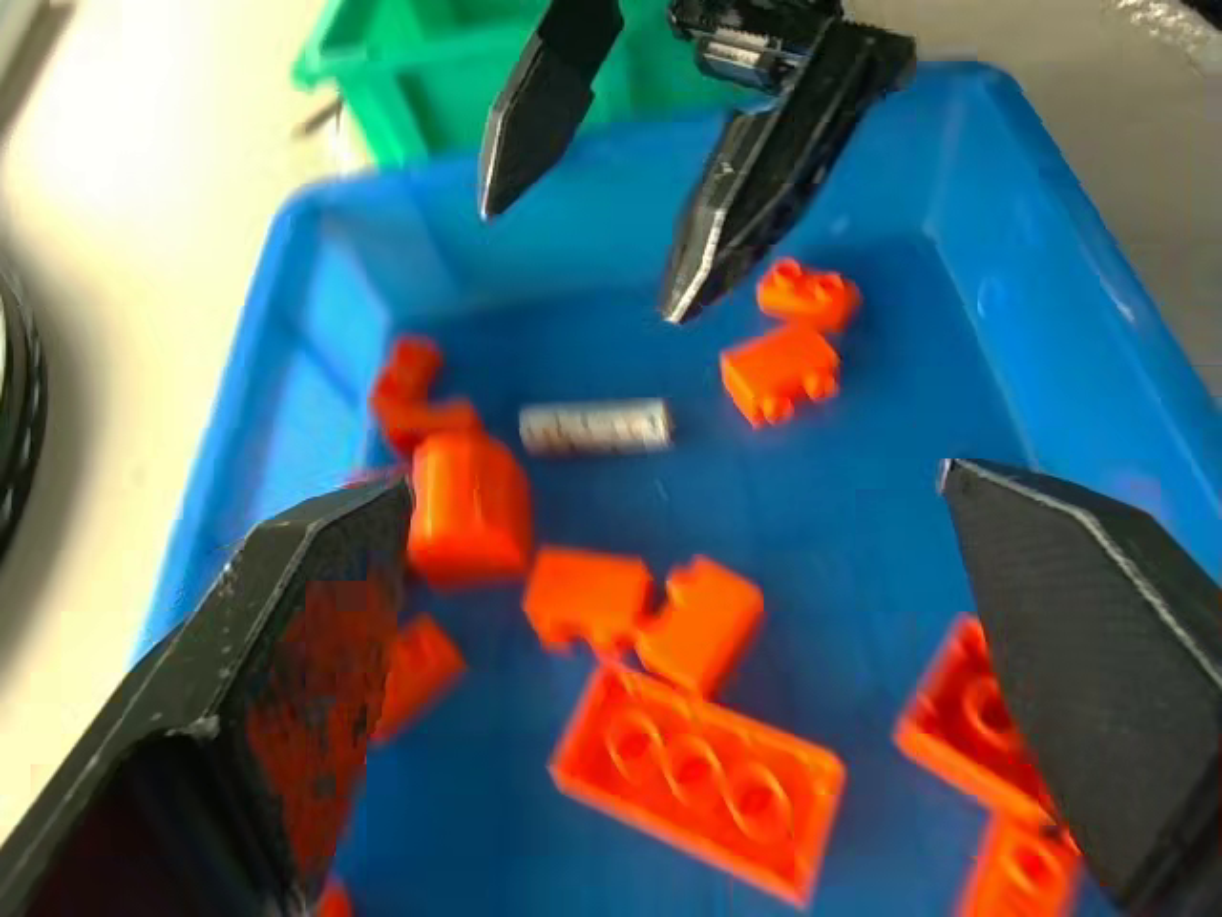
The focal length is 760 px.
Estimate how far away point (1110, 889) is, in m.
0.07
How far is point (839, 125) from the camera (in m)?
0.17
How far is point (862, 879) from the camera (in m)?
0.16
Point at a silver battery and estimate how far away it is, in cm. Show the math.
Location: (596, 425)
Edge pixels: (520, 431), (670, 424)
Span in pixels = sqrt((670 - 520)**2 + (431 - 424)**2) = 150 px
True span ~ 4.7 cm
Distance from the camera = focal length * true span / span in pixels = 760 * 4.7 / 150 = 23.8 cm
